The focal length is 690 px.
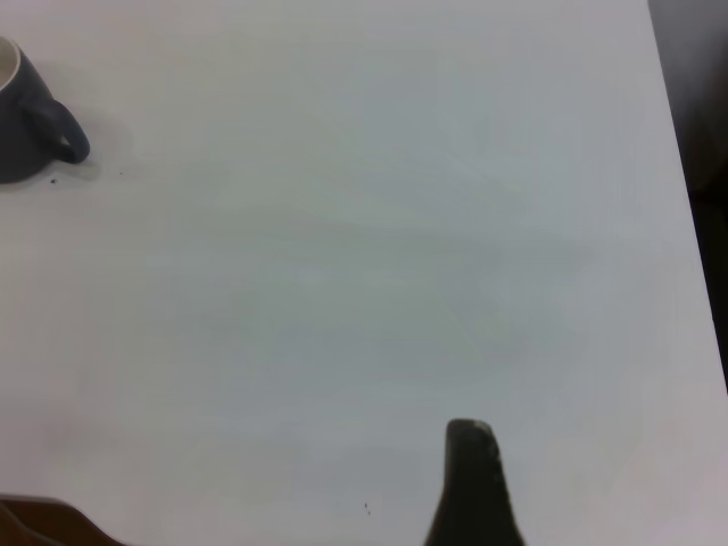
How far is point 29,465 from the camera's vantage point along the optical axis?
0.452 m

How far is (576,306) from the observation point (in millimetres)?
522

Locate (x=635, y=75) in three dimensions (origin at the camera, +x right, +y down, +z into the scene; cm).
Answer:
(25.4, -18.6, 63.9)

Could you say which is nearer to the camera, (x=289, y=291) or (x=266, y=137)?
(x=289, y=291)

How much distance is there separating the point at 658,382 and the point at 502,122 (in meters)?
0.254

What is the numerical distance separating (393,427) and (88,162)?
12.92 inches

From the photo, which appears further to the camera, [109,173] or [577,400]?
[109,173]

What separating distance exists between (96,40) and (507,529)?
0.652 meters

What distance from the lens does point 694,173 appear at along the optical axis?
2.782ft

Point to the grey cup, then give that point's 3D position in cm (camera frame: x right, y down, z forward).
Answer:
(24,125), at (-24.4, -11.3, 51.2)

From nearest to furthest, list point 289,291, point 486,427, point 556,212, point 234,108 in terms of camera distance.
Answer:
point 486,427
point 289,291
point 556,212
point 234,108

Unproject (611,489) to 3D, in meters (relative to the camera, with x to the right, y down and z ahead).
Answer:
(0.166, 0.138, 0.458)

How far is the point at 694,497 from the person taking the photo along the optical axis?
0.457 m

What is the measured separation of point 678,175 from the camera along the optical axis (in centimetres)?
58.5

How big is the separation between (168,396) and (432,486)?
188 mm

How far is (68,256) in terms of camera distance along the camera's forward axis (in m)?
0.527

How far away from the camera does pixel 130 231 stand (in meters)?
0.539

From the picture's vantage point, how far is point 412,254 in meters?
0.539
